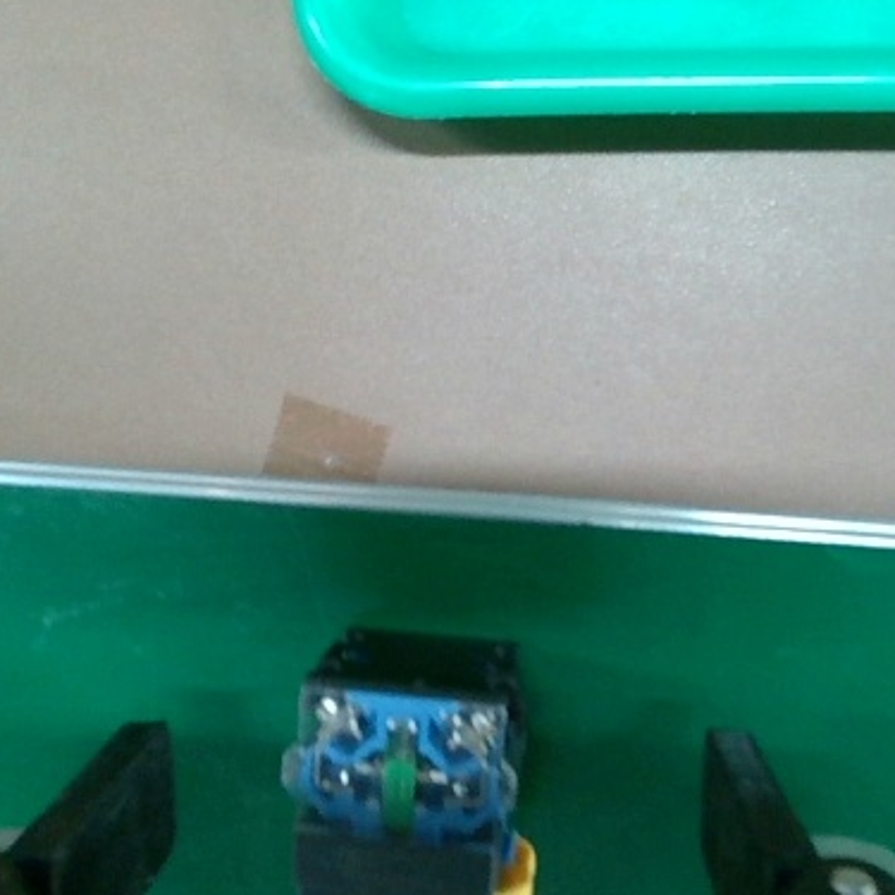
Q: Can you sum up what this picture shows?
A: A black and blue component with metal screws sits between two dark gripper fingers over a green surface, with a tan surface and part of a bright green tray beyond it.
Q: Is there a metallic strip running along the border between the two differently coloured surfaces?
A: Yes, there is.
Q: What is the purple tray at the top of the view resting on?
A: The tray is green, not purple; it's on the tan surface.
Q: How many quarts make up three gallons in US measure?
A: 12 quarts
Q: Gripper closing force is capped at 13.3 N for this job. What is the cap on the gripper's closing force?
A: 13.3 N
